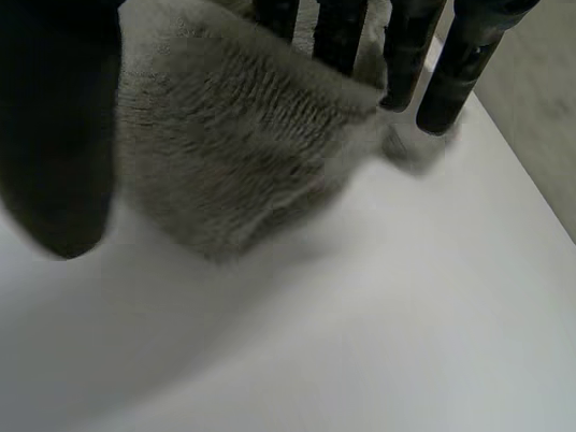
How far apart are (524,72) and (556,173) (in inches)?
5.70

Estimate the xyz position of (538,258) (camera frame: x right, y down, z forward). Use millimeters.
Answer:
(280, 48, 482)

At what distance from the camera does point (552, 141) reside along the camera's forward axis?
0.58 metres

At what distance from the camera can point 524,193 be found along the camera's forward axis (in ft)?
1.82

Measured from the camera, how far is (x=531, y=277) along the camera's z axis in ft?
1.46

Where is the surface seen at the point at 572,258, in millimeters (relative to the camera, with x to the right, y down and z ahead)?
(359, 54, 547)

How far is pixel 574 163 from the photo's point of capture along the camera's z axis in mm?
570

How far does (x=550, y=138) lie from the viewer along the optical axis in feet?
1.92

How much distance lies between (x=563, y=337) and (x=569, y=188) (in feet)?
0.79

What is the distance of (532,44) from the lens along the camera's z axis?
22.99 inches

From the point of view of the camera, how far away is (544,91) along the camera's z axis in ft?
1.91

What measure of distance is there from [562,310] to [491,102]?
315 mm

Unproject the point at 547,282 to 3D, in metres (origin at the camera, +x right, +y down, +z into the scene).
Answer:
(0.280, 0.072, 0.465)

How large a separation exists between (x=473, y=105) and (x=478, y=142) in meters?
0.09

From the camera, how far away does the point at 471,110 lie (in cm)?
59.1

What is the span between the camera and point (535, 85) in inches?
23.16
